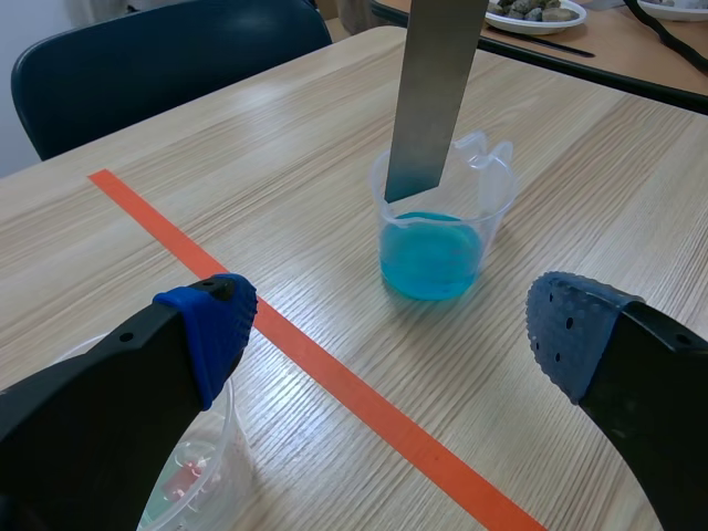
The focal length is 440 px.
The spot at (430, 248) vs the spot at (174, 235): is the first one nearer the camera?
(A) No
(B) Yes
B

The spot at (241, 508) vs the spot at (652, 277): is the first one nearer the camera?
(A) No
(B) Yes
B

The spot at (401, 33) vs the spot at (492, 393): is the first one nearer the camera?
(A) Yes
(B) No
B

distance camera the spot at (325, 94)
(A) 54.5 cm
(B) 91.5 cm
A

What's the spatial distance between the spot at (241, 508) and the spot at (325, 94)?
(A) 142.7 cm
(B) 247.6 cm
(C) 47.4 cm
(D) 82.3 cm
C

Estimate the distance that separates the spot at (430, 248) and the spot at (652, 277).
(A) 28.5 cm
(B) 18.9 cm
B

